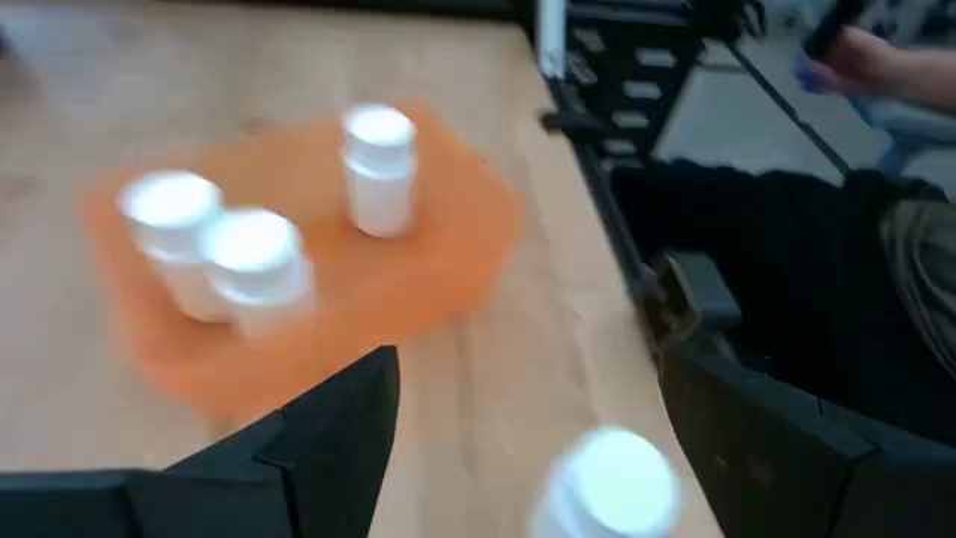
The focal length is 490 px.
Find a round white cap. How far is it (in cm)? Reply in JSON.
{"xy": [171, 202], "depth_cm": 21.2}
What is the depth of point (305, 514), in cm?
6.3
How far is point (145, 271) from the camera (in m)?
0.239
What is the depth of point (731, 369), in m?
0.087
